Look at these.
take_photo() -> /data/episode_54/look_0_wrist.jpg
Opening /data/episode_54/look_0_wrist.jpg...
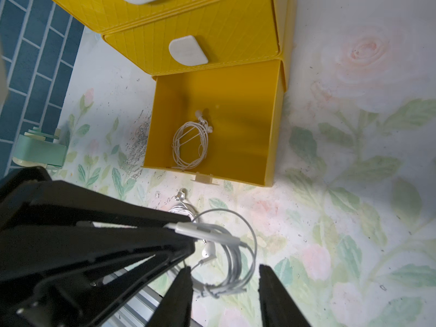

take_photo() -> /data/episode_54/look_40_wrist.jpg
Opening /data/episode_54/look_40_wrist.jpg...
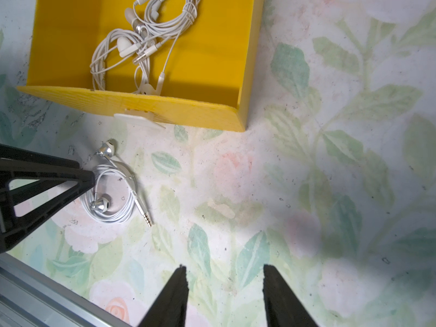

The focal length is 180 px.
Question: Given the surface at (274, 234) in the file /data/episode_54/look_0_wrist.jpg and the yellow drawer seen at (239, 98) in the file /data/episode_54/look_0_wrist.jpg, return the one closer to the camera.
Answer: The surface at (274, 234) in the file /data/episode_54/look_0_wrist.jpg

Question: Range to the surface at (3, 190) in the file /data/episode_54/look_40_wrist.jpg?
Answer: 12.9 cm

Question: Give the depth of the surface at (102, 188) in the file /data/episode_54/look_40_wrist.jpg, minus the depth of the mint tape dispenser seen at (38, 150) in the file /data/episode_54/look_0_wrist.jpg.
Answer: -22.6 cm

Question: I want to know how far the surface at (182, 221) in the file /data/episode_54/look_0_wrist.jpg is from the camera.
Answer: 10.9 cm

